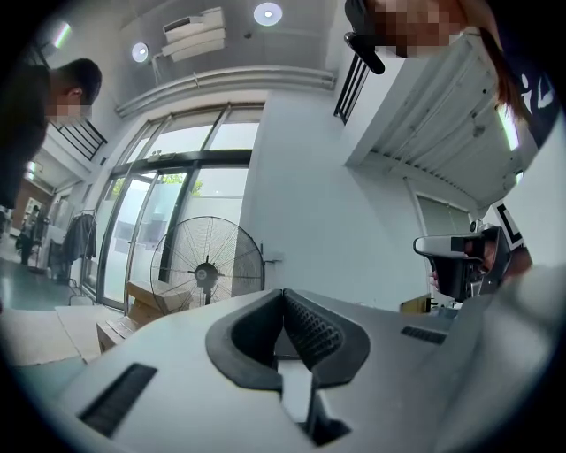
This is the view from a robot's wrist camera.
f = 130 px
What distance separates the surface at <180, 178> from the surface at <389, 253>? 3.15 metres
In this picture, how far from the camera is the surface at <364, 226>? 1.40 metres
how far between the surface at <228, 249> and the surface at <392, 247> 1.89 metres
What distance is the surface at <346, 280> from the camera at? 1.18 metres
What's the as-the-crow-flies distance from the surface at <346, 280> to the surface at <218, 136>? 3.02 metres
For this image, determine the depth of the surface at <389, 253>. 1.33 metres
